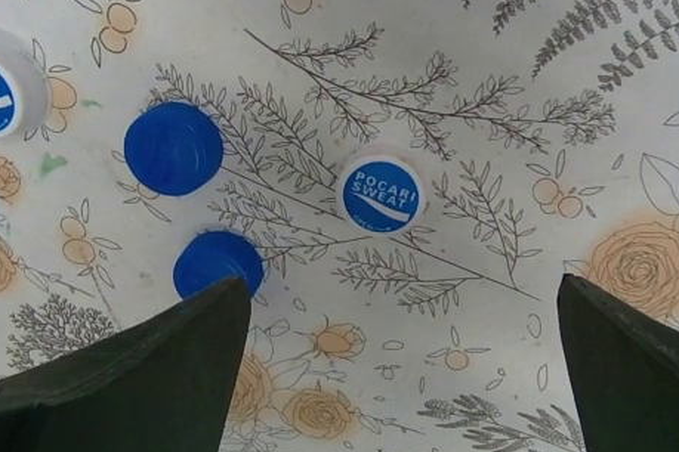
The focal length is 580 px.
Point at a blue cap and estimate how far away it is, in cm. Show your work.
Position in the image: (173, 141)
Opposite edges: (140, 181), (206, 115)
Apparent span = sqrt((206 - 140)^2 + (181 - 115)^2) = 93 px
True span: about 3.1 cm
Depth = focal length * true span / apparent span = 580 * 3.1 / 93 = 19.3 cm
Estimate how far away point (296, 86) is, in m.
0.190
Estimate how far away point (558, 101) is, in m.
0.187
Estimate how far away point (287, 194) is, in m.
0.206
